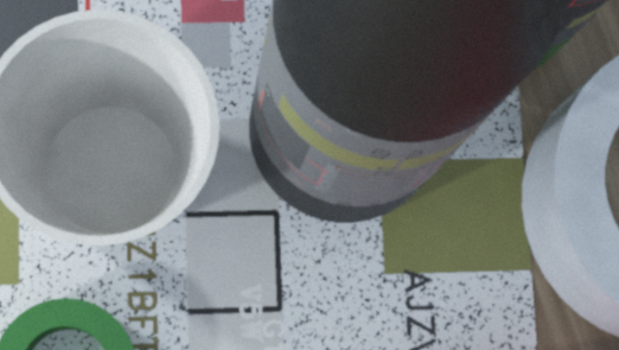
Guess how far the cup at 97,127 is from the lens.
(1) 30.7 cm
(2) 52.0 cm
2
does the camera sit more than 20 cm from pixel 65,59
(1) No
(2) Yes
2
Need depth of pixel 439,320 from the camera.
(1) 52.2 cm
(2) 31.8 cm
1
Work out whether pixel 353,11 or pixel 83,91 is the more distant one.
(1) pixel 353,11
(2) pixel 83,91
2
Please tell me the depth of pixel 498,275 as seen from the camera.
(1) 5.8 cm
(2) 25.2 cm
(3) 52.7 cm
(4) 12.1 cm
3
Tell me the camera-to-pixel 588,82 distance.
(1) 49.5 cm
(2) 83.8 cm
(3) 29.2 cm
1
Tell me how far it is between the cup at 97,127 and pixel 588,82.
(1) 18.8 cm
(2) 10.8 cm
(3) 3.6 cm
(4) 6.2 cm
1
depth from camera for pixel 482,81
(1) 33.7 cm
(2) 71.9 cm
1
